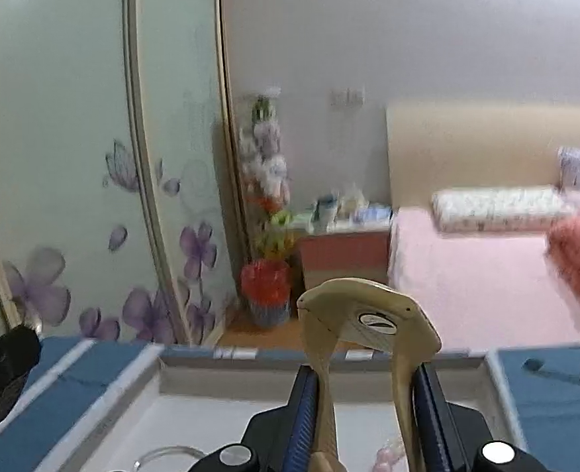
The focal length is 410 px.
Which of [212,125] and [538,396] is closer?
[538,396]

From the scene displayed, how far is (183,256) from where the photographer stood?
1.78m

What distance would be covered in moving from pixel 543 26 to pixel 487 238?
129.0 cm

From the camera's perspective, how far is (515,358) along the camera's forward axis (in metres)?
0.34

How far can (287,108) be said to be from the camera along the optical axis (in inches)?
86.37

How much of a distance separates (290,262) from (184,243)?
2.032 feet

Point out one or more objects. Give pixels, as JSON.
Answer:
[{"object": "cream wristwatch", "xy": [368, 348]}]

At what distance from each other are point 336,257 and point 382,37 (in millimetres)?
1191

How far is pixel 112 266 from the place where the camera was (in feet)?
4.44

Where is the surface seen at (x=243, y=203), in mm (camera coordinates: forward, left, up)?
(2308, 262, 182)

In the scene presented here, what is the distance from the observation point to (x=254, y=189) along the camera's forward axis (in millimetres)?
2165

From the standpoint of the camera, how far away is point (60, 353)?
0.50m

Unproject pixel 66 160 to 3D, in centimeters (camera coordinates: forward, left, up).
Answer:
(114.8, 71.8, 24.7)

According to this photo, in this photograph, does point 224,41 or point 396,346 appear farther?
point 224,41

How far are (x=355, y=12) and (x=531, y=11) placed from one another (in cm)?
96.2

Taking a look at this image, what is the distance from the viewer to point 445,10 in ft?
6.00

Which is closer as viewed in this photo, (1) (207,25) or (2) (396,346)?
(2) (396,346)

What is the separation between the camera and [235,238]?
2330 mm
